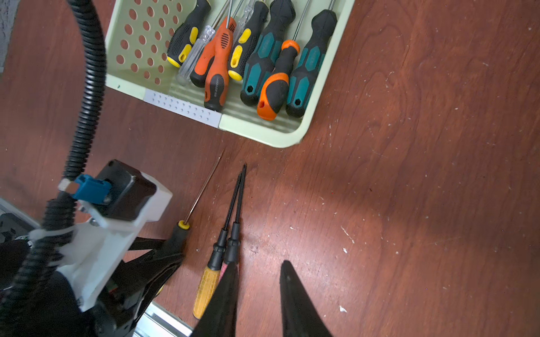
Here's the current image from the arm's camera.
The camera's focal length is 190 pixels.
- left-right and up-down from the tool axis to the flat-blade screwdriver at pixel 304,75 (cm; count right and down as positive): 3.9, -8.0
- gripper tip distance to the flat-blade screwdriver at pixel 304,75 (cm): 16.7
